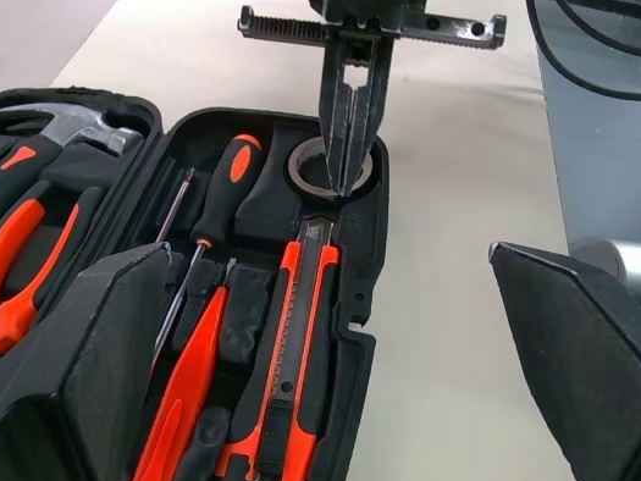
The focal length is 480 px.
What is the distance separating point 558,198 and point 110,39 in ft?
1.282

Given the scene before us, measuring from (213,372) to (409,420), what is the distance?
0.096 metres

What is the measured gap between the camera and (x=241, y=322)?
0.771 ft

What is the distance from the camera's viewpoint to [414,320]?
26.1 cm

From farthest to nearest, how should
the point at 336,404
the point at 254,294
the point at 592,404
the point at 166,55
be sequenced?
the point at 166,55 → the point at 254,294 → the point at 336,404 → the point at 592,404

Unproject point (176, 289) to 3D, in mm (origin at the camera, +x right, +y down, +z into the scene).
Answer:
(-75, 26, 245)

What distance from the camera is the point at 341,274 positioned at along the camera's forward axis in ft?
0.817

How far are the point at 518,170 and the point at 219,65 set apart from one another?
248 millimetres

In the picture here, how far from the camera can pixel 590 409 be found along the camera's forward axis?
0.071m

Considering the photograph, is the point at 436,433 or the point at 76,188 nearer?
the point at 436,433

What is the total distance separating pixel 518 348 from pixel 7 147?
0.334 meters

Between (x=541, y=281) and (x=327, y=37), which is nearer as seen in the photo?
(x=541, y=281)

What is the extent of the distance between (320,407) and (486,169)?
19.9cm

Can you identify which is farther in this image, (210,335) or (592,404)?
(210,335)

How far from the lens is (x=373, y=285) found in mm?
243

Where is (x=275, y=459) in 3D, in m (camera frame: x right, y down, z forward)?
(-0.019, 0.092, 0.200)

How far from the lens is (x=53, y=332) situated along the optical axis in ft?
0.208

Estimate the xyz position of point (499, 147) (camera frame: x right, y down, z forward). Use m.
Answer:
(0.124, -0.065, 0.338)

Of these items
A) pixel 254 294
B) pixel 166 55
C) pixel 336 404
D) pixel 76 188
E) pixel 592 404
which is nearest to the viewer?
pixel 592 404

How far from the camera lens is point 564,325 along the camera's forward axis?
7.8 centimetres

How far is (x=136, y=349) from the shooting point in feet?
0.263

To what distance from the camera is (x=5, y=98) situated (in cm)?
32.3

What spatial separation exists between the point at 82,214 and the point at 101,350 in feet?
0.747
